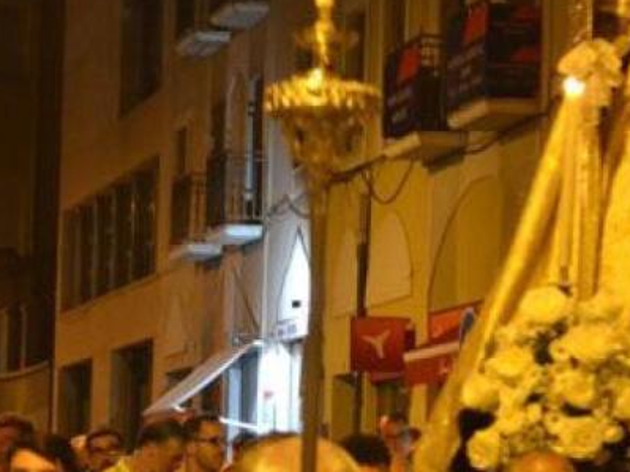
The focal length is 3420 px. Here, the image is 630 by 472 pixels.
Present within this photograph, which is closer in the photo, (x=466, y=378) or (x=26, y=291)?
(x=466, y=378)

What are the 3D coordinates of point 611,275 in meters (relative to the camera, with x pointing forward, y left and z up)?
(10.92, -0.95, -0.13)

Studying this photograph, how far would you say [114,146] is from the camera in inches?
1933

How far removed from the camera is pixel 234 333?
133 ft

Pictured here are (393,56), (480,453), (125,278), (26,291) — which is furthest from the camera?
(26,291)

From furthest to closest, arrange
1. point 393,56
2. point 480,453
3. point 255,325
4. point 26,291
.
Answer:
point 26,291
point 255,325
point 393,56
point 480,453

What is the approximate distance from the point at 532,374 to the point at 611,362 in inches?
10.1

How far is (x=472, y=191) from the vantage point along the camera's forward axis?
101ft

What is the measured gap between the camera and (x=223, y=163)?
3999 centimetres

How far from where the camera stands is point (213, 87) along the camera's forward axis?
42.0m

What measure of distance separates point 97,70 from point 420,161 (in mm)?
18808

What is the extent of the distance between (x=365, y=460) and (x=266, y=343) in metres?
26.9

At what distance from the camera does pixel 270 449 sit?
7509 mm

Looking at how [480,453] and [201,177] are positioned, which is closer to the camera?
[480,453]

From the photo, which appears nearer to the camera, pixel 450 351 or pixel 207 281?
pixel 450 351

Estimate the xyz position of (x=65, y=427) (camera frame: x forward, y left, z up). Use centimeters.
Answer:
(5153, 375, -287)

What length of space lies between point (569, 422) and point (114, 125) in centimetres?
3963

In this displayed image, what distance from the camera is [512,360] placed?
10155 millimetres

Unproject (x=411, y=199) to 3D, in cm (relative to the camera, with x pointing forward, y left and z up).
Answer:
(3333, -94, 35)

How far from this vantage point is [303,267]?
36850 mm

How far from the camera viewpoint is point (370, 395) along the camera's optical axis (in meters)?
34.1

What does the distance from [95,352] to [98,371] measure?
1.23ft

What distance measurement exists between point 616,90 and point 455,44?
1867cm
